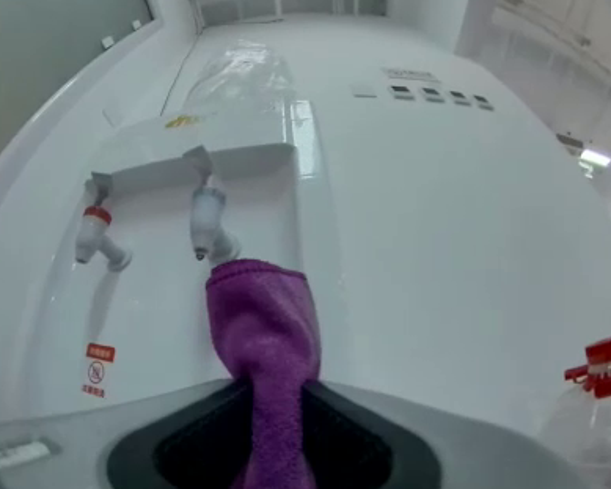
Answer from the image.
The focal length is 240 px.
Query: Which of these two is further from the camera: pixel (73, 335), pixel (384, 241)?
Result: pixel (384, 241)
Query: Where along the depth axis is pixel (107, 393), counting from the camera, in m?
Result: 0.127 metres
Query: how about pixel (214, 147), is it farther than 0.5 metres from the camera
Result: no
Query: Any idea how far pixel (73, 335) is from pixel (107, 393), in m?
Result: 0.071 metres
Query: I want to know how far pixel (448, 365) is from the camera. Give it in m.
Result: 0.339 metres
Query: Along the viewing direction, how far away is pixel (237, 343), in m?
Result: 0.097 metres
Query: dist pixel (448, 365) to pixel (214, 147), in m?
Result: 0.458 metres
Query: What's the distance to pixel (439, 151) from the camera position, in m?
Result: 0.644 metres
